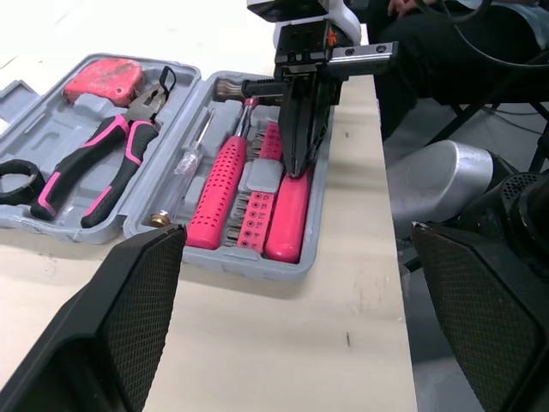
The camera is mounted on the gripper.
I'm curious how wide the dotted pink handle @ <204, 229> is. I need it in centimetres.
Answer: It measures about 2.0 centimetres.
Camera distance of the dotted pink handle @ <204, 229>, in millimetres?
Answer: Roughly 210 millimetres.
